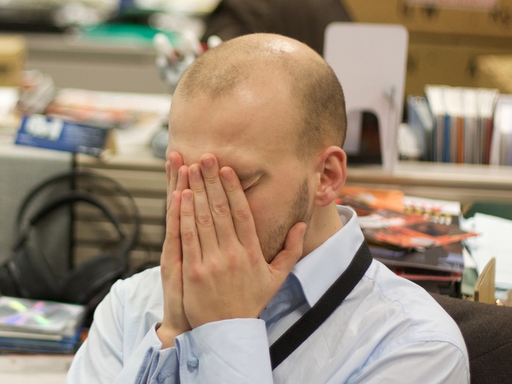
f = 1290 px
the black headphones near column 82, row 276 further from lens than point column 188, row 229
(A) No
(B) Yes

B

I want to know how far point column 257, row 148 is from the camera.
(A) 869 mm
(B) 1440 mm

B

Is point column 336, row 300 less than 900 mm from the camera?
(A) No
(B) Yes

A

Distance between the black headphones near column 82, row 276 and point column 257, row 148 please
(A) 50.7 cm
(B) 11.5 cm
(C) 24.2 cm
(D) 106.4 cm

A

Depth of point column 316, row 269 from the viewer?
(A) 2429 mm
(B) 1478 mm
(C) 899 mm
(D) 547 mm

B

